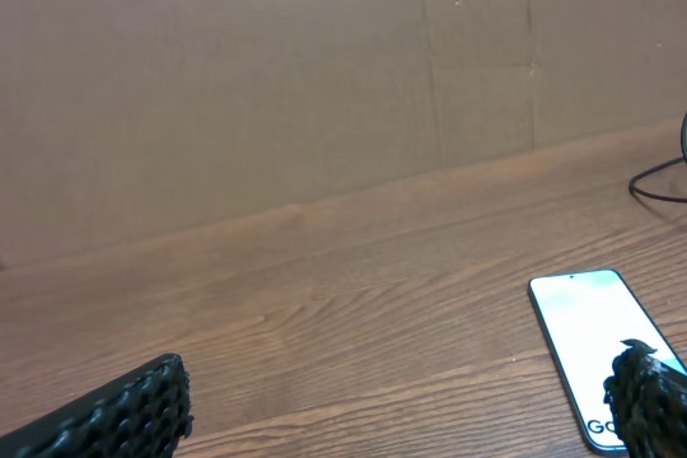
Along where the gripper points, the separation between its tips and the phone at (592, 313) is 18.7 centimeters.
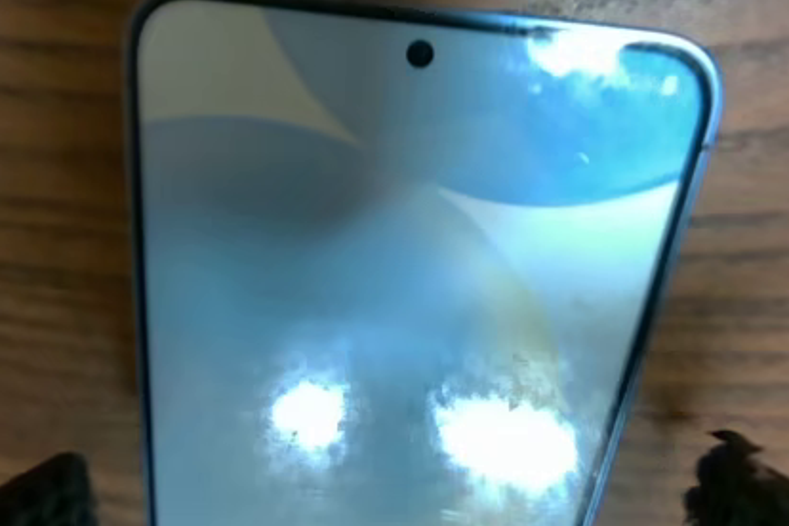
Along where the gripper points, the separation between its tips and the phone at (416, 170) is 1.4 centimeters.
